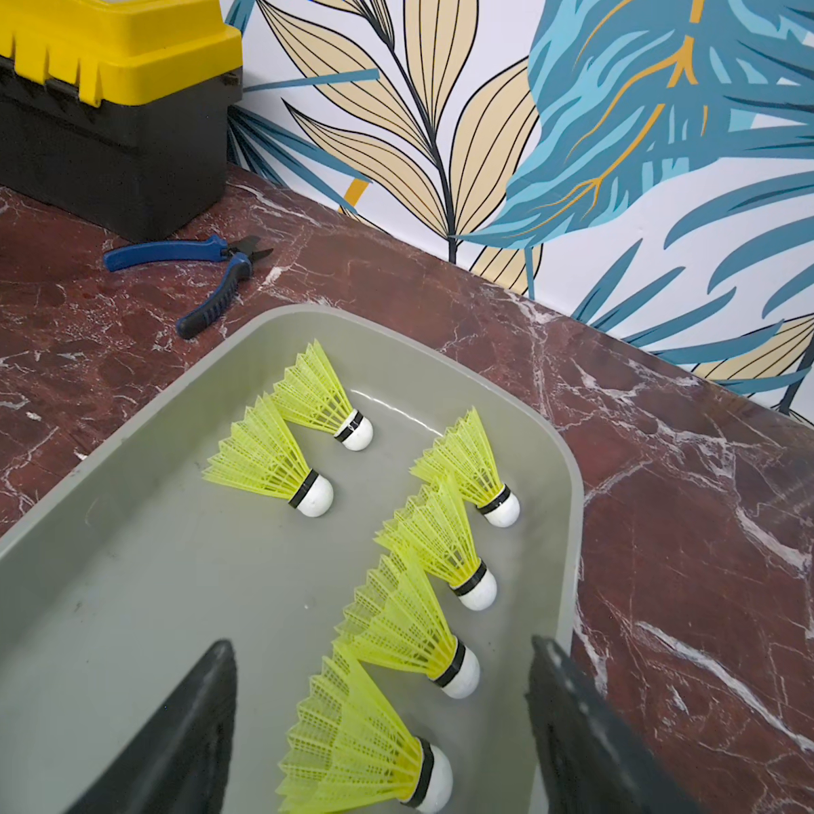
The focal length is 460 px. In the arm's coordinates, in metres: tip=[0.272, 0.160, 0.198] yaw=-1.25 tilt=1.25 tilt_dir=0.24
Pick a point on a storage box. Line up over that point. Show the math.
Storage box: pixel (24, 635)
Spot straight below the gripper: (299, 787)
Offset right in the image ~ -0.144 m
Offset up in the image ~ 0.050 m
Image right, in the arm's axes = (cos(yaw), sin(yaw)) = (cos(-1.25), sin(-1.25)) = (0.315, -0.949)
Image up, in the arm's axes = (-sin(yaw), cos(yaw)) = (0.949, 0.315)
Move = offset right * image right + offset up * image up = -0.144 * (0.315, -0.949) + 0.050 * (0.949, 0.315) = (0.002, 0.152) m
New position = tip + move = (0.272, 0.160) + (0.002, 0.152) = (0.274, 0.312) m
Length of the move = sqrt(0.002**2 + 0.152**2) = 0.152 m
Lined up before moving (within 0.02 m)? 0.152 >= 0.02, so no
